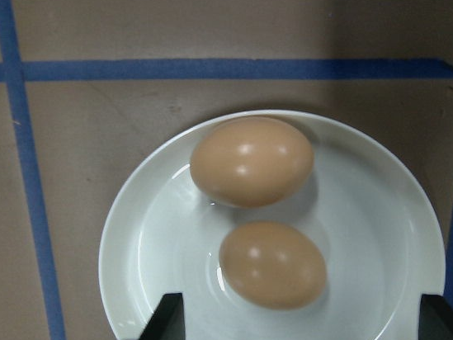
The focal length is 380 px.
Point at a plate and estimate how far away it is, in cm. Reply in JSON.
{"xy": [383, 228], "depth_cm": 20.7}
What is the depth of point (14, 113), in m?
0.200
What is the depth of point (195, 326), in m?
0.228
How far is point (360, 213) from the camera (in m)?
0.206
